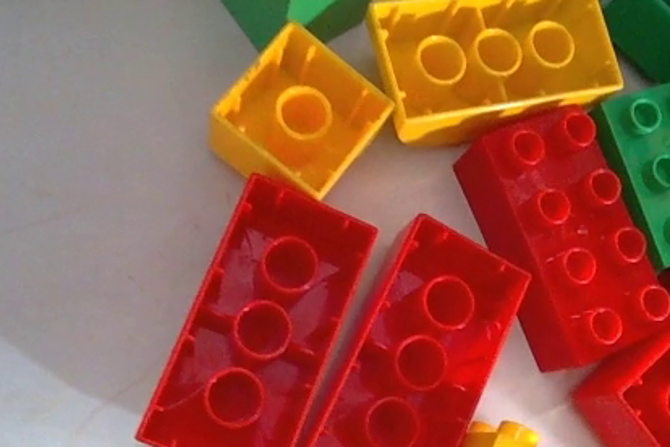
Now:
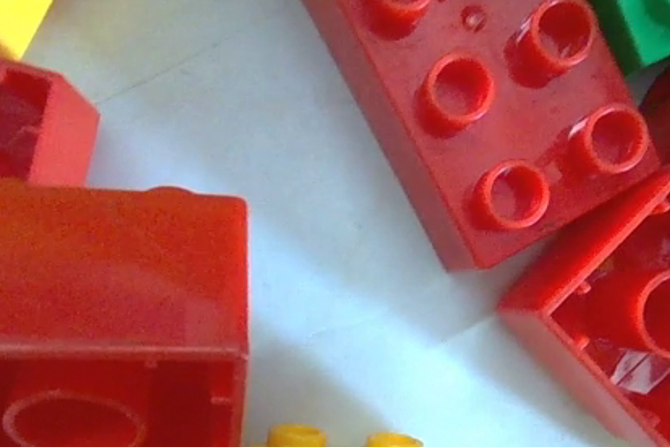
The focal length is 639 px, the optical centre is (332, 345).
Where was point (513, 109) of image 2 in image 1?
[603, 280]
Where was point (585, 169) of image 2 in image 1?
[638, 317]
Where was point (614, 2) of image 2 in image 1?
[650, 233]
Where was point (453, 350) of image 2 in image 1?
[544, 422]
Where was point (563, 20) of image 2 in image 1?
[630, 238]
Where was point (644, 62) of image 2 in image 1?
[665, 266]
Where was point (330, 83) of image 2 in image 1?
hidden
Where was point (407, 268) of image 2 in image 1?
[518, 366]
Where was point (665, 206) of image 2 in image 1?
out of view
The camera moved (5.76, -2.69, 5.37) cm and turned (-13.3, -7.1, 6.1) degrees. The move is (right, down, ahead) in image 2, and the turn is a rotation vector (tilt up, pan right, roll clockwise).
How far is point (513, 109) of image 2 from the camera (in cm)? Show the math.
In image 1: (603, 280)
Lens distortion: small
Without the rotation = (603, 280) rotated by (13.3, 7.1, -6.1) degrees = (704, 76)
Disparity in x = 704 - 513 = 191 px
Pixels from centre = 704 - 332 = 372 px
Depth = (focal length · move right - pixels from centre · move ahead) / disparity = (639 · 5.76 - 372 · 5.37) / 191 = (3680.64 - 1997.64) / 191 = 1683 / 191 = 8.8 cm
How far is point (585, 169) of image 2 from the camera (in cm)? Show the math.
In image 1: (638, 317)
Lens distortion: small
Without the rotation = (638, 317) rotated by (13.3, 7.1, -6.1) degrees = (746, 115)
Disparity in x = 746 - 585 = 161 px
Pixels from centre = 746 - 332 = 414 px
Depth = (focal length · move right - pixels from centre · move ahead) / disparity = (639 · 5.76 - 414 · 5.37) / 161 = (3680.64 - 2223.18) / 161 = 1457.46 / 161 = 9.1 cm
